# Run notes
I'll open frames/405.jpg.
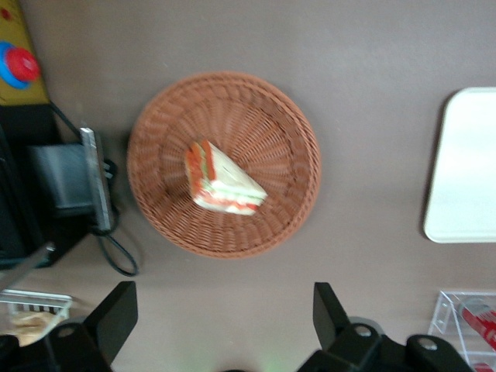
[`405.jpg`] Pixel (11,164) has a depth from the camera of 36.6 cm.
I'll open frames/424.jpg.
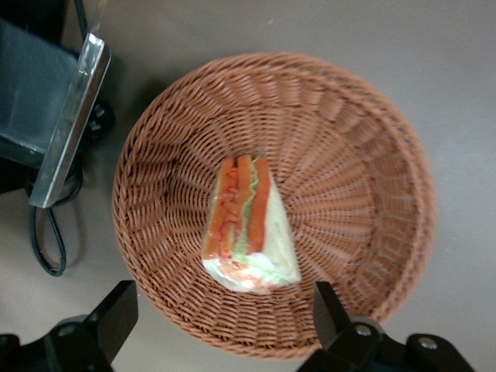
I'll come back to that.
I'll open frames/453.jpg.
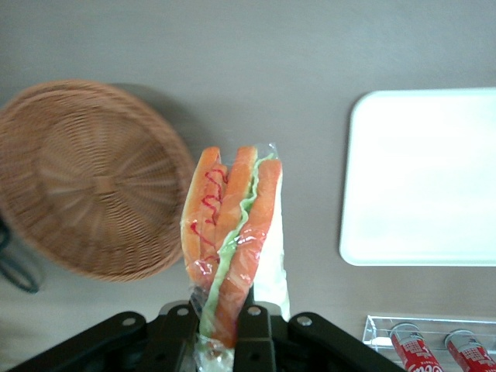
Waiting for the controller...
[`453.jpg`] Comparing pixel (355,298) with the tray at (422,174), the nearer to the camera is the tray at (422,174).
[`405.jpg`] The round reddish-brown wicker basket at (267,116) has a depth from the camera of 47.5 cm.
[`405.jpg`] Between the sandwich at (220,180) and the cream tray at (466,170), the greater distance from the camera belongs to the cream tray.
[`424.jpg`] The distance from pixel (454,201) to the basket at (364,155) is 10.9 cm.
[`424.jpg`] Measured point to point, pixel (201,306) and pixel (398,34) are 33.0 cm apart.
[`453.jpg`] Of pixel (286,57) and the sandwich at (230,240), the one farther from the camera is pixel (286,57).
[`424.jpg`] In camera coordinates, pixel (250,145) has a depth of 30.0 cm.
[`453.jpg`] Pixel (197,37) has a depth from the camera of 37.7 cm.
